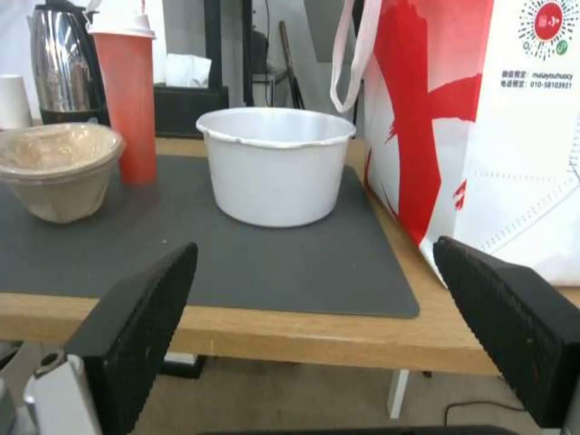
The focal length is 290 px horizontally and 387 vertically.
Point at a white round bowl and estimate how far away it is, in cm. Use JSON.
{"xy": [277, 163], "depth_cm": 34.8}
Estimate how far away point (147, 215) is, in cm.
38.6
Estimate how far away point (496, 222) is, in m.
0.285
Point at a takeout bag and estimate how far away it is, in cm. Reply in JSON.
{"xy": [478, 121], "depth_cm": 26.5}
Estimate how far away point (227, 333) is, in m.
0.249
